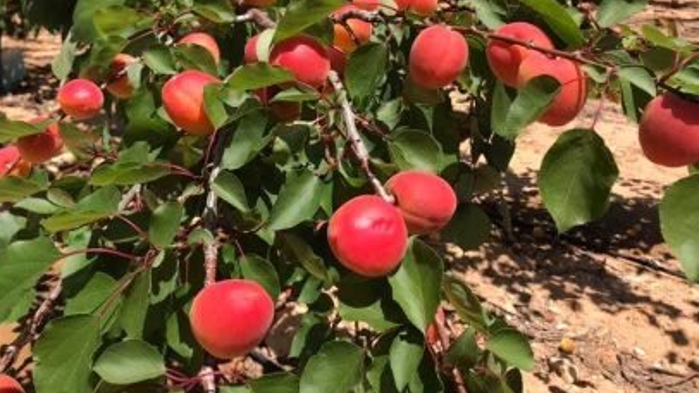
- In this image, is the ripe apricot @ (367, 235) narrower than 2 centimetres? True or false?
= False.
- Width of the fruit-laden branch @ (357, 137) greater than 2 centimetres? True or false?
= False.
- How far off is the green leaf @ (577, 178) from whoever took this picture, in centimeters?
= 70.3
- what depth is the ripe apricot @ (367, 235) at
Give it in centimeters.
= 68.4
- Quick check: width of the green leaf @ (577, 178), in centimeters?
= 5.1
